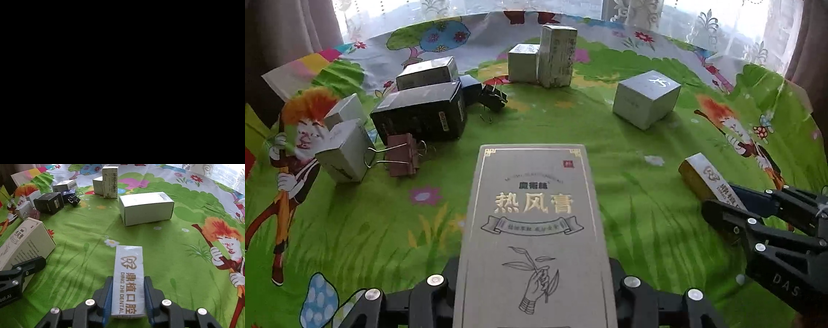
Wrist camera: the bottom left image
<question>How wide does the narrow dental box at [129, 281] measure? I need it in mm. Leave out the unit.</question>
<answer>30</answer>
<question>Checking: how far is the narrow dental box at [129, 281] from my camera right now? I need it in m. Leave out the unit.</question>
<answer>0.112</answer>
